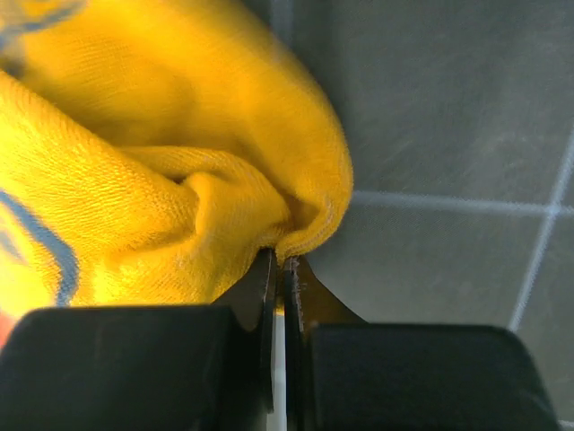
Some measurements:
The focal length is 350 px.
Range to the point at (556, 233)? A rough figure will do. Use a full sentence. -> The depth of the point at (556, 233) is 13 cm.
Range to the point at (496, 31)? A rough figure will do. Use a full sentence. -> The depth of the point at (496, 31) is 11 cm.
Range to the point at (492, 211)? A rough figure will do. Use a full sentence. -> The depth of the point at (492, 211) is 13 cm.
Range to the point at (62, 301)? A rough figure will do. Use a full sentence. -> The depth of the point at (62, 301) is 12 cm.
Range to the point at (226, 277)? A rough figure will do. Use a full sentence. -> The depth of the point at (226, 277) is 12 cm.
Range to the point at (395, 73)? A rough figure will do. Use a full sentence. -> The depth of the point at (395, 73) is 12 cm.
